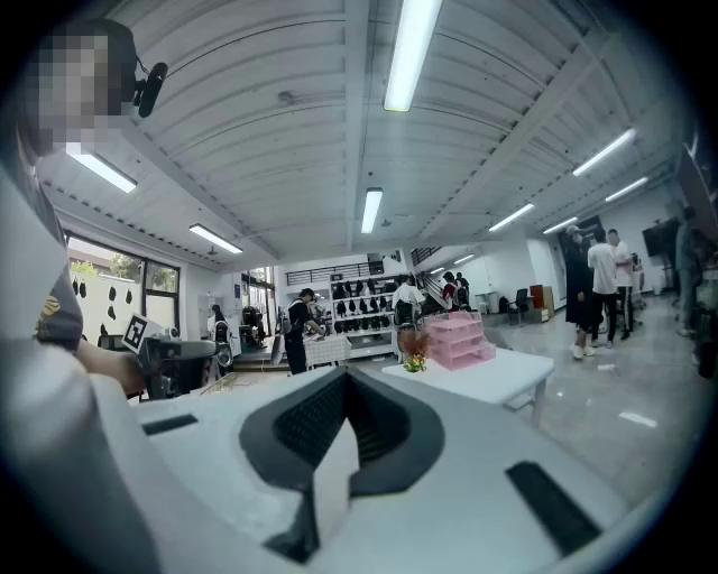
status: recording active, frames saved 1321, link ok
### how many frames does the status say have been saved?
1321 frames

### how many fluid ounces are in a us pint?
16 fluid ounces

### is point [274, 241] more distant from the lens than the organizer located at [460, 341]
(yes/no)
Yes

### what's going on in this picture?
a wide-angle camera looks out over a large indoor space with long ceiling lights, several people, and a pink drawer unit on a white table.

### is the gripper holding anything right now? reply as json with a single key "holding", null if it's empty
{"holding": null}

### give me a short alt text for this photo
a fisheye view of a bright workshop-like room with people standing around and white tables.

